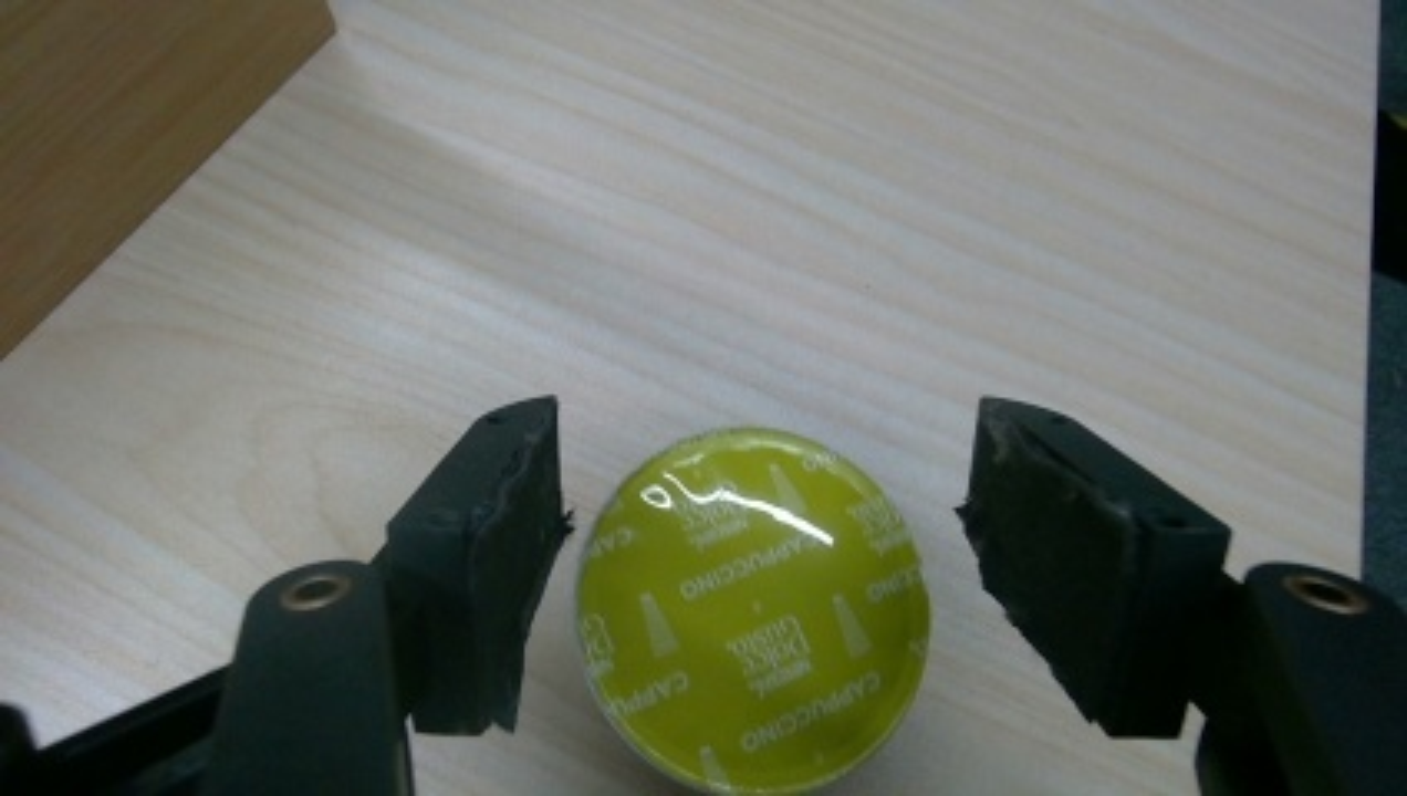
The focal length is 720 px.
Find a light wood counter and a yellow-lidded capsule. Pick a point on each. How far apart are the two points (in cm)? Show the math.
Light wood counter: at (927, 213), depth: about 18.2 cm
Yellow-lidded capsule: at (751, 615), depth: about 10.3 cm
Gap in the image plane: about 9.2 cm
Depth gap = 18.2 - 10.3 = 7.9 cm
Straight-line distance = sqrt(gap in the image plane^2 + depth gap^2) = sqrt(9.2^2 + 7.9^2) = 12.1 cm
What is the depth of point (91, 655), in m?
0.124
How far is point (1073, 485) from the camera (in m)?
0.073
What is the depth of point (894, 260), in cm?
17.5
